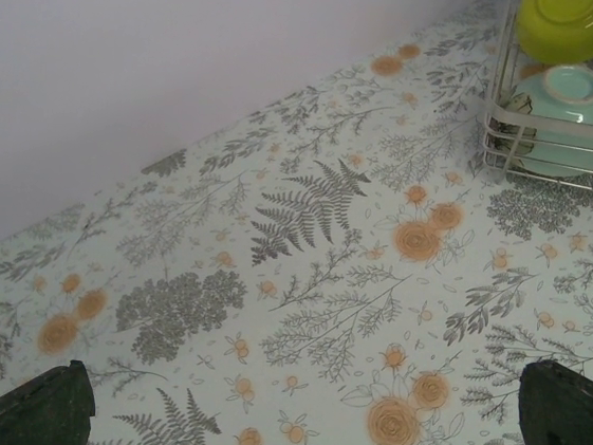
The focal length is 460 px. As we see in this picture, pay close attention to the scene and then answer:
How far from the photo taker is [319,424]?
370 mm

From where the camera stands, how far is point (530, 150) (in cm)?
42.4

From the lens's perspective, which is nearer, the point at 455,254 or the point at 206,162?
the point at 455,254

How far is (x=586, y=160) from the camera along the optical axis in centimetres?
41.1

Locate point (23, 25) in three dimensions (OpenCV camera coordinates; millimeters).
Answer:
(-230, -166, 381)

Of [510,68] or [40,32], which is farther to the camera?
[510,68]

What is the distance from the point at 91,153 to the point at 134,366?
0.777ft

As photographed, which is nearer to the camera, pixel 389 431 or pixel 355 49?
pixel 389 431

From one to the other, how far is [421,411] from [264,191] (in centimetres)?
27.1

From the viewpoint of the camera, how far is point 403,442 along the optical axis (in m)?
0.354

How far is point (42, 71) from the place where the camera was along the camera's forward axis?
41.5 cm

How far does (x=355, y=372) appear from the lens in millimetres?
388

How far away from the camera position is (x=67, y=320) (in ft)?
1.483

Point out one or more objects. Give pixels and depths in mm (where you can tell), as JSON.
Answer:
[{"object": "mint bowl", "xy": [566, 112]}, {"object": "yellow-green bowl", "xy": [573, 11], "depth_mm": 466}]

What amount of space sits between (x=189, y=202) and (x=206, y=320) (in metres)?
0.146

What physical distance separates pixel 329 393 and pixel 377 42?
45.0 centimetres

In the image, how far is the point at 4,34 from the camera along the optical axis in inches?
14.88

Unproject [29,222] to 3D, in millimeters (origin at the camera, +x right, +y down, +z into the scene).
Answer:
(-308, 0, 520)
